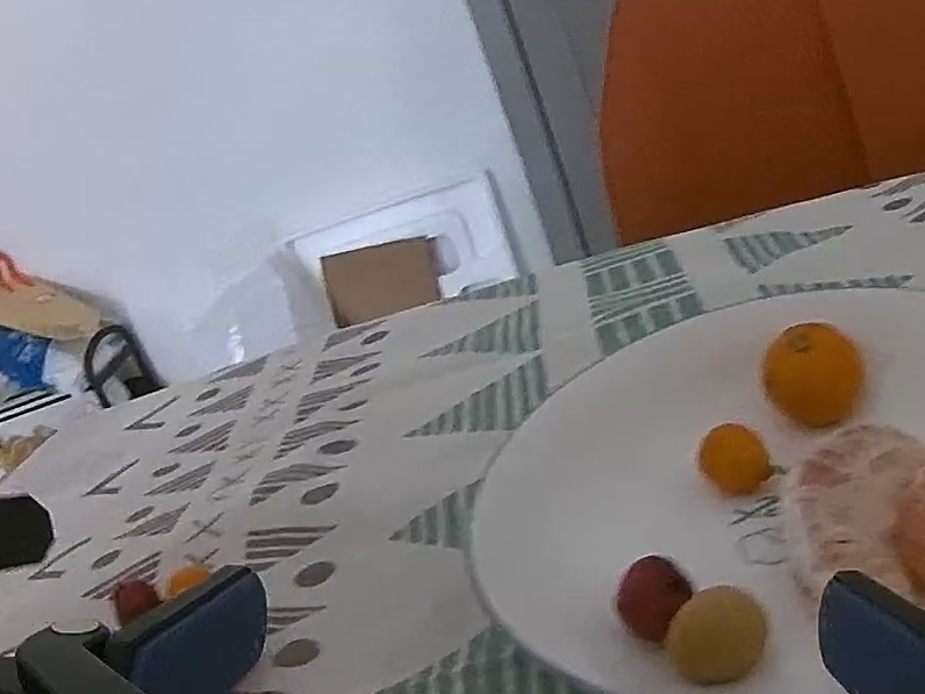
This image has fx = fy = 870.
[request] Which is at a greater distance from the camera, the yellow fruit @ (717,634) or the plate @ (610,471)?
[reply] plate
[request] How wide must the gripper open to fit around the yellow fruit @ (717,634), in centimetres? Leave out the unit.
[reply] 2.8
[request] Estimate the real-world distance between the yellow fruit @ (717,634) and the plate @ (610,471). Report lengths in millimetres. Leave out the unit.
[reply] 102
